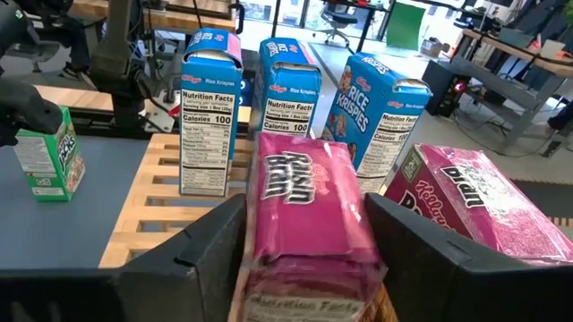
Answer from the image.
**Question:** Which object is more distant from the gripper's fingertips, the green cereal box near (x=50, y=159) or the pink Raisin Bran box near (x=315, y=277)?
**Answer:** the green cereal box

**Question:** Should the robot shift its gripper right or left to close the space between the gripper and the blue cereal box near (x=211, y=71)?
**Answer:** left

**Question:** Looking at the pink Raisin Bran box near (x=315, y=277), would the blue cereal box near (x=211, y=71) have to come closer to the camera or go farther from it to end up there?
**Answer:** closer

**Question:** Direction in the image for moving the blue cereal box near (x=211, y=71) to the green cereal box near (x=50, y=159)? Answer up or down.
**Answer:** down

